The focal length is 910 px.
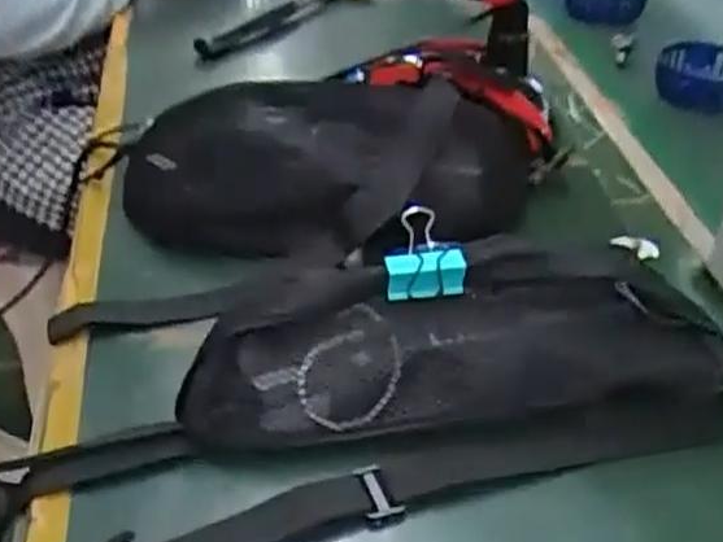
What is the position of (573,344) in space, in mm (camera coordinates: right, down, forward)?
(111, 39, 475)

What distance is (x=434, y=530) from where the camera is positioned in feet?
1.393

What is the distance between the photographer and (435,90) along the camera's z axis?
616 mm

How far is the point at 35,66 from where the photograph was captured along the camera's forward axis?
967 mm

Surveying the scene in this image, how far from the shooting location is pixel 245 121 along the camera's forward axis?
0.640 m

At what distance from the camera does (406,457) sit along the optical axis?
17.89 inches

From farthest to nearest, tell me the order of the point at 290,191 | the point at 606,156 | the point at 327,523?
the point at 606,156 > the point at 290,191 > the point at 327,523

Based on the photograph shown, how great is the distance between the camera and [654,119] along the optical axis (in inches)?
34.93

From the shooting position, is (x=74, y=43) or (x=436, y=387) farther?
(x=74, y=43)

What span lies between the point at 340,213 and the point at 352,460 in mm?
191

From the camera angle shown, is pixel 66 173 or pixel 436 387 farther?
pixel 66 173

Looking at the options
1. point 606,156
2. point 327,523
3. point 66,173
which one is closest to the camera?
point 327,523

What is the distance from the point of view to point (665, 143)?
87.6cm

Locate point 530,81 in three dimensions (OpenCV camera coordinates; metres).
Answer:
(0.133, -0.147, 0.728)

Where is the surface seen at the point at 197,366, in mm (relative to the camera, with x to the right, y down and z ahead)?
(-81, 48, 453)

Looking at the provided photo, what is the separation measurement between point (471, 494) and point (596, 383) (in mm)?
92

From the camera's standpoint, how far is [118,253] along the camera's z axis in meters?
0.638

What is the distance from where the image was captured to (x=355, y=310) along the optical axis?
47.5 cm

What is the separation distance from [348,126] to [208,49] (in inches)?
11.59

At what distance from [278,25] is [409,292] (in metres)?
0.521

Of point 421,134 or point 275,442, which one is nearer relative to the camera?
point 275,442

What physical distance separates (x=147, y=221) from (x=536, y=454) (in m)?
0.327

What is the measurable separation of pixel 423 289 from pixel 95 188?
0.301 meters
